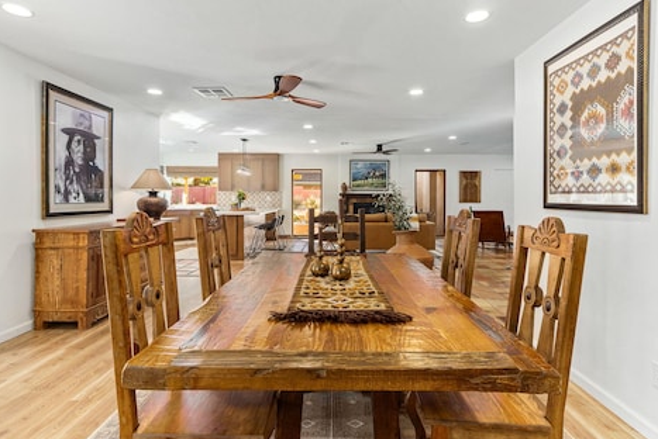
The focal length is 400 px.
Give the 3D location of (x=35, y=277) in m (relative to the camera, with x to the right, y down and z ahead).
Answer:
(-2.60, 0.51, 3.57)

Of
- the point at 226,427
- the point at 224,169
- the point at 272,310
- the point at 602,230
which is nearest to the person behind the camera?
the point at 226,427

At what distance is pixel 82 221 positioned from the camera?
4207mm

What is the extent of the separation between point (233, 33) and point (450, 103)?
314 cm

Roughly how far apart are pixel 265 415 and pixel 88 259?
3.00 metres

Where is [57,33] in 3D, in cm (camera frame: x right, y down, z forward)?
(-196, -135, 285)

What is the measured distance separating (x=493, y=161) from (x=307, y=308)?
35.4 feet

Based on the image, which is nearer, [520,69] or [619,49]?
[619,49]

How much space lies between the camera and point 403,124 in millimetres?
6472

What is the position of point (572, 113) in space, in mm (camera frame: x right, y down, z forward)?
(1568, -686, 2515)

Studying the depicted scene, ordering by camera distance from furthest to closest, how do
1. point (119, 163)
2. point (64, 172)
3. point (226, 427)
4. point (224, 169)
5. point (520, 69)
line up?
point (224, 169)
point (119, 163)
point (64, 172)
point (520, 69)
point (226, 427)

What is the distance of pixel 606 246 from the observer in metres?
2.26

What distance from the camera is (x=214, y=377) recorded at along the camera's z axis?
951mm

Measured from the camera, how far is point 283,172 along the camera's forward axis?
10840 millimetres

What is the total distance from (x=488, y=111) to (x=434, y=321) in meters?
4.94

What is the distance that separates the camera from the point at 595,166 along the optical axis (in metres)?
2.32

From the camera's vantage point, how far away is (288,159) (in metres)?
10.8

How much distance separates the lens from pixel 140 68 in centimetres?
360

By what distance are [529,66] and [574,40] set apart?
0.61 meters

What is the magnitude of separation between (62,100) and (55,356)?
7.80 ft

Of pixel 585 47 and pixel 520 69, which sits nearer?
pixel 585 47

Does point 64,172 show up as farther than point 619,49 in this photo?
Yes

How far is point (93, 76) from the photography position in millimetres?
3882
